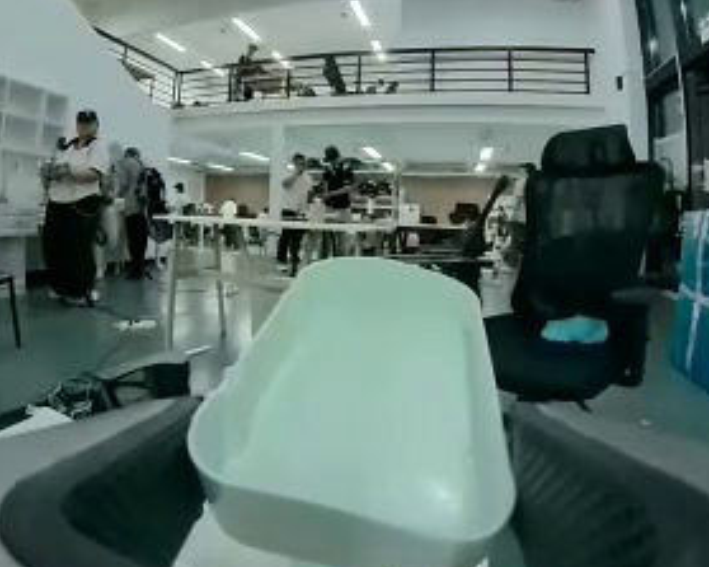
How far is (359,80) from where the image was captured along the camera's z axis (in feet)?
18.02

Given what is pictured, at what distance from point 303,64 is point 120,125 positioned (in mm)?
3510

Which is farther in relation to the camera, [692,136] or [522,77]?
[522,77]

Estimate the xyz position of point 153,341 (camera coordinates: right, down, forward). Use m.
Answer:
(-1.161, 0.367, 2.127)

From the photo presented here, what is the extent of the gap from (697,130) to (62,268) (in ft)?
19.72

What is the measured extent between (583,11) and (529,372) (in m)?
6.49

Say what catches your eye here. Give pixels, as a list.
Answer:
- dish [354, 413]

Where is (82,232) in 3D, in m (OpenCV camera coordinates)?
(-2.201, -0.338, 2.730)

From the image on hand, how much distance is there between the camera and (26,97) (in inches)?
96.41

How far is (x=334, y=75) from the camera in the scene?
18.374 ft

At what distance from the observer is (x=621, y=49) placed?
371.8 cm

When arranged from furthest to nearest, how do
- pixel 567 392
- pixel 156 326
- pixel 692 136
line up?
pixel 692 136 > pixel 156 326 > pixel 567 392

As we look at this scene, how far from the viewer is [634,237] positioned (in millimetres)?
1018

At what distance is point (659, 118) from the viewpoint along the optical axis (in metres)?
3.65

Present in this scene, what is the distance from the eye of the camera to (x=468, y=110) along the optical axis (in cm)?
495.8

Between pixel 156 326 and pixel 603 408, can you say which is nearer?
pixel 603 408

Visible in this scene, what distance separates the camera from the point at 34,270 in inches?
116.94

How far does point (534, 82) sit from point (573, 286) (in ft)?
16.98
